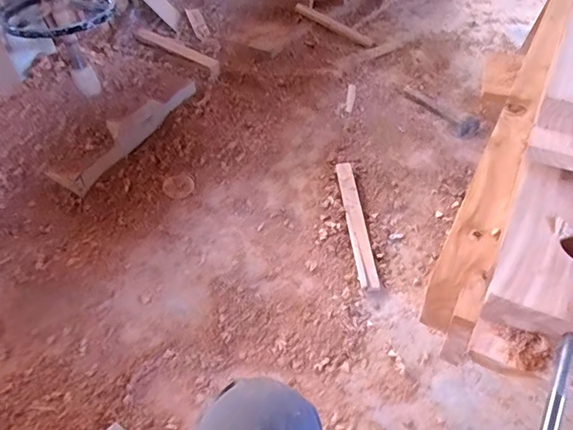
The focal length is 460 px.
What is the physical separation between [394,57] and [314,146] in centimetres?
68.1

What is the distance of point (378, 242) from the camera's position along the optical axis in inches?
47.41

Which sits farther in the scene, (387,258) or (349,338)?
(387,258)

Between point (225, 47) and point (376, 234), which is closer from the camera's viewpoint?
point (376, 234)

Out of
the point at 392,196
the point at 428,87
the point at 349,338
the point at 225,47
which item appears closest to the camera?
the point at 349,338

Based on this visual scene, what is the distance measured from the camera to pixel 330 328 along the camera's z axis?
103.4 centimetres

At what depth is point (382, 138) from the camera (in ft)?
4.99

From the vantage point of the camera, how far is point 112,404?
3.086 feet

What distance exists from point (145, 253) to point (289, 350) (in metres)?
0.49

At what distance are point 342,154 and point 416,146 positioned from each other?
23.3cm

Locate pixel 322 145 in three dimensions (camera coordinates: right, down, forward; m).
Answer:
(0.119, -0.232, 1.540)

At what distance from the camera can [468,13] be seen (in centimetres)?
221.1

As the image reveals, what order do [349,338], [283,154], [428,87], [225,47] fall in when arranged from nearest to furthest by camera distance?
[349,338], [283,154], [428,87], [225,47]

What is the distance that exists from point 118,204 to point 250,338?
24.22 inches

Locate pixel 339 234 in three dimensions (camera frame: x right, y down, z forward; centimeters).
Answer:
(14.1, 5.2, 122.6)

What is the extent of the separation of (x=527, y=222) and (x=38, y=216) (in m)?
1.32

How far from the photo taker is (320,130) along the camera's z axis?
161.2 cm

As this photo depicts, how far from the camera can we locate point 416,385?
94.2 cm

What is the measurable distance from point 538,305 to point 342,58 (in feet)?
5.74

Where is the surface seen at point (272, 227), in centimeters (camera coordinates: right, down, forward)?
(-3.8, 3.5, 127.8)

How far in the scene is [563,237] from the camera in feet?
1.22

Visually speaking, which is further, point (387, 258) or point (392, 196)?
point (392, 196)

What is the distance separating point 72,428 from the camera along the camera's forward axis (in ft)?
2.99
